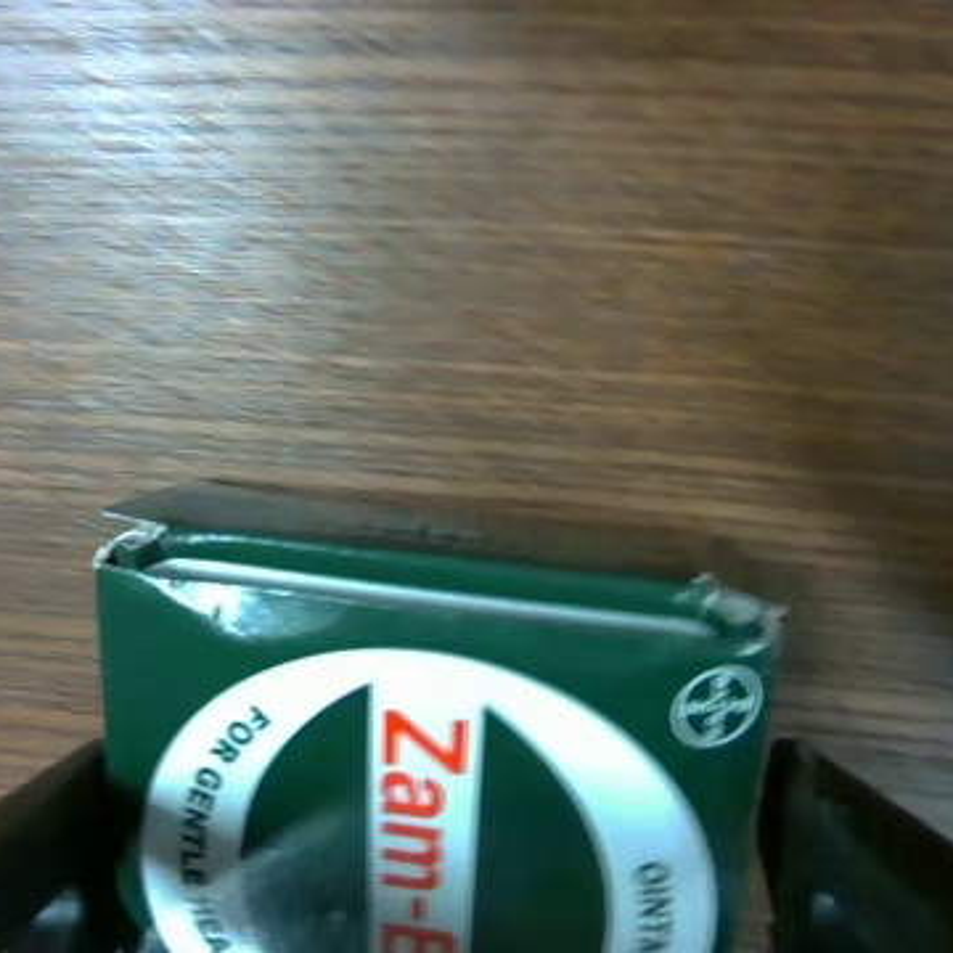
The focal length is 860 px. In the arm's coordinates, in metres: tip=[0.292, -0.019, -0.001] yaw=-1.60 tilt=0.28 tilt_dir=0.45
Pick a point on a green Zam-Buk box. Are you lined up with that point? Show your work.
Green Zam-Buk box: pixel (438, 697)
Going straight down, the gripper lands at: (445, 781)
Offset right in the image: about 0.002 m
Offset up in the image: about 0.020 m
Image right, in the arm's axes = (cos(yaw), sin(yaw)) = (cos(-1.60), sin(-1.60)) = (-0.029, -1.000)
Image up, in the arm's axes = (-sin(yaw), cos(yaw)) = (1.000, -0.029)
Move = offset right * image right + offset up * image up = 0.002 * (-0.029, -1.000) + 0.020 * (1.000, -0.029) = (0.020, -0.003) m
Target = tip + move = (0.292, -0.019) + (0.020, -0.003) = (0.312, -0.022) m
Length of the move = sqrt(0.020^2 + (-0.003)^2) = 0.02022 m
Lined up (within 0.02 m)? 0.02022 >= 0.02, so no
